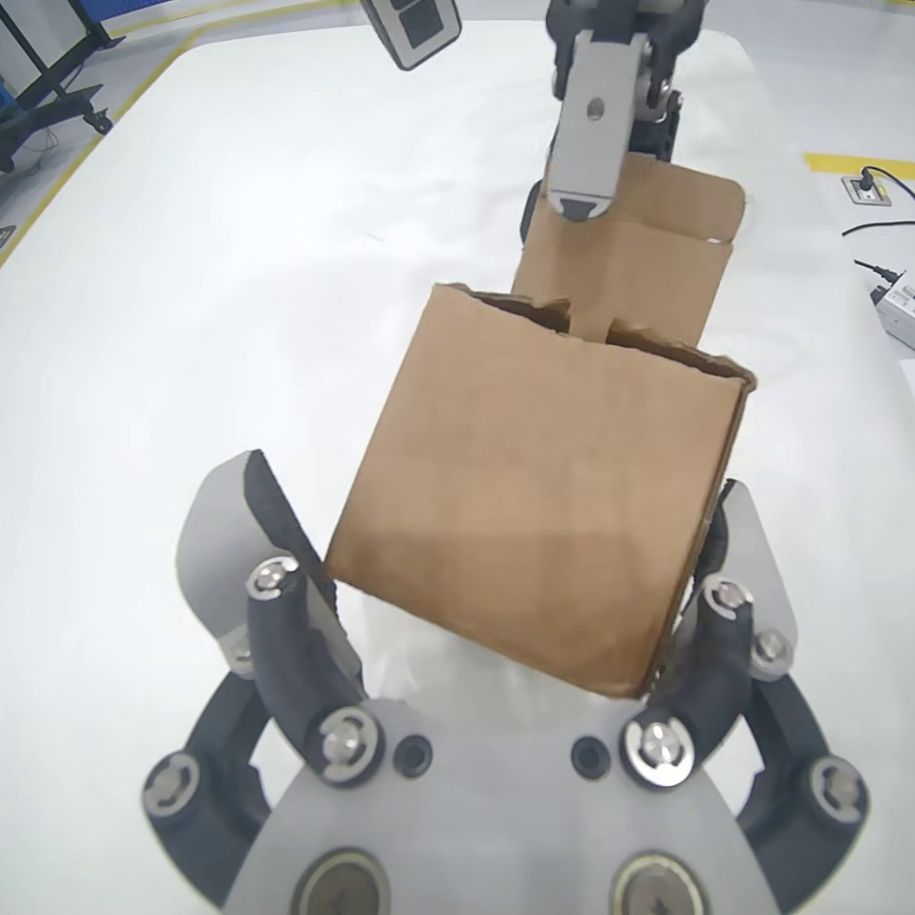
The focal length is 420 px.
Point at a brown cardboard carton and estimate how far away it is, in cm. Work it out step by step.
Position in the image: (534, 494)
Edge pixels: (381, 417), (700, 541)
Span in pixels = √((700 − 381)² + (541 − 417)²) = 342 px
Real span ≈ 8.5 cm
Depth = focal length × real span ÷ span in pixels = 420 × 8.5 ÷ 342 = 10.4 cm
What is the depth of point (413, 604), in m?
0.094
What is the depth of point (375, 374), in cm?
21.9
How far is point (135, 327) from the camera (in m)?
0.238
